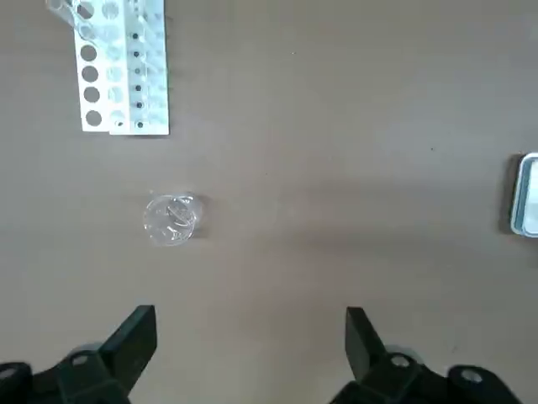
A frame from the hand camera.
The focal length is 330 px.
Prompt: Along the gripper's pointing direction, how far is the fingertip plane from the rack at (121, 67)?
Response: 328 millimetres from the fingertips.

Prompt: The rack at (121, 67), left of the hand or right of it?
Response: Looks like left.

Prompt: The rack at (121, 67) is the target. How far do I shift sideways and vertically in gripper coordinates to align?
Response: You'd move 209 millimetres left and 207 millimetres up.

